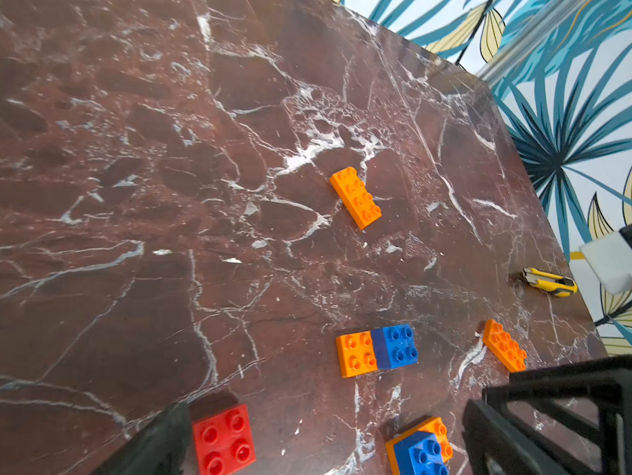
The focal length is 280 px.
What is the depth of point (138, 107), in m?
0.236
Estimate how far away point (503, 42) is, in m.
0.638
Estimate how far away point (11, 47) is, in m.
0.204
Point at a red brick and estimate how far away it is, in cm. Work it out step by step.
Pixel: (224, 442)
Opposite edges: (196, 450), (252, 440)
Size in the image = sqrt((252 - 196)^2 + (450 - 440)^2) = 57 px
Actual size: about 3.2 cm
Depth = focal length * actual size / size in the image = 280 * 3.2 / 57 = 15.7 cm
